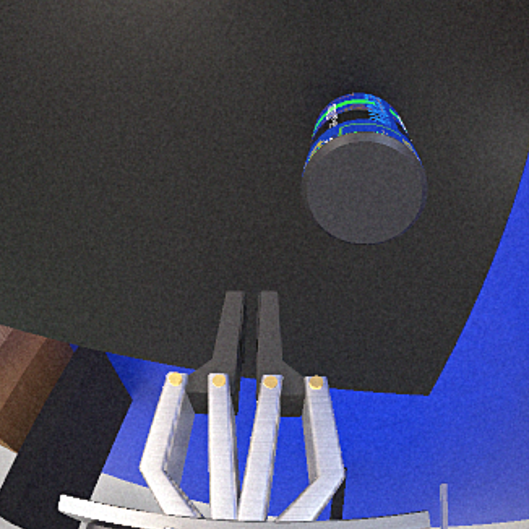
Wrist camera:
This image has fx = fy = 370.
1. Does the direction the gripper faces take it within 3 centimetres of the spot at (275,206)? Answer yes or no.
no
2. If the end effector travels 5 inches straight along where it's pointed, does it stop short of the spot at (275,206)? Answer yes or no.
yes
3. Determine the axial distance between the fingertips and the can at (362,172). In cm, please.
7 centimetres more.
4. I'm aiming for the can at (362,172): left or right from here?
From what I can see, right.
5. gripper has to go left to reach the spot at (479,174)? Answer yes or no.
no
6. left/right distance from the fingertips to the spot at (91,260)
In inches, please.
Probably 9 inches to the left.
